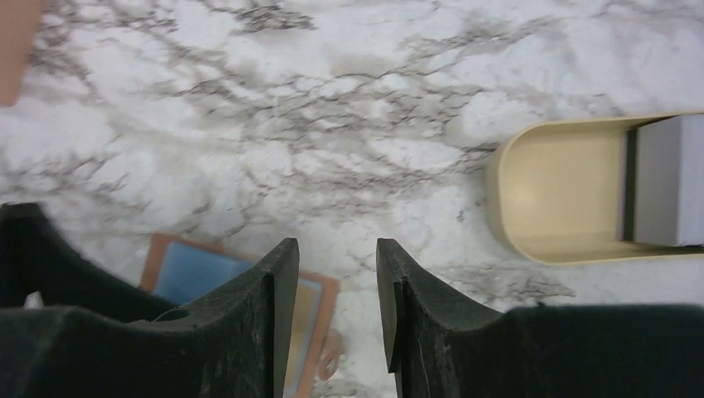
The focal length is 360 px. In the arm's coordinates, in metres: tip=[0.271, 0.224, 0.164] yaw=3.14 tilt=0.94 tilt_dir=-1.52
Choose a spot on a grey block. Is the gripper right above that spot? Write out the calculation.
Grey block: at (668, 177)
Spot straight below the gripper: (357, 235)
Offset right in the image: about 0.213 m
Offset up in the image: about 0.038 m
Image right, in the arm's axes = (cos(yaw), sin(yaw)) = (cos(3.14), sin(3.14)) = (-1.000, 0.002)
Image up, in the arm's axes = (-sin(yaw), cos(yaw)) = (-0.002, -1.000)
Move = offset right * image right + offset up * image up = 0.213 * (-1.000, 0.002) + 0.038 * (-0.002, -1.000) = (-0.213, -0.038) m
New position = tip + move = (0.271, 0.224) + (-0.213, -0.038) = (0.058, 0.186) m
Distance to move = sqrt((-0.213)^2 + (-0.038)^2) = 0.216 m
Lined up (within 0.02 m)? 0.216 >= 0.02, so no
